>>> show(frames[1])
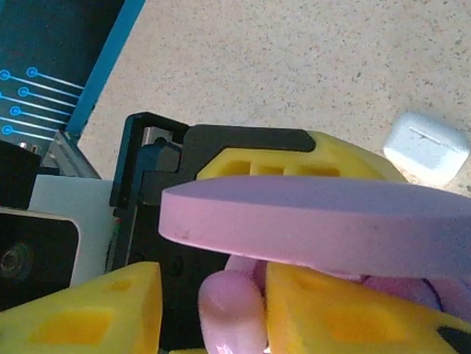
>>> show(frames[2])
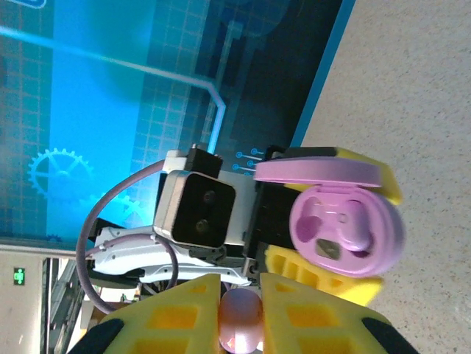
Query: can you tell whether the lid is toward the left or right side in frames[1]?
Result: Right
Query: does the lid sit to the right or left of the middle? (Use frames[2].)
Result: Right
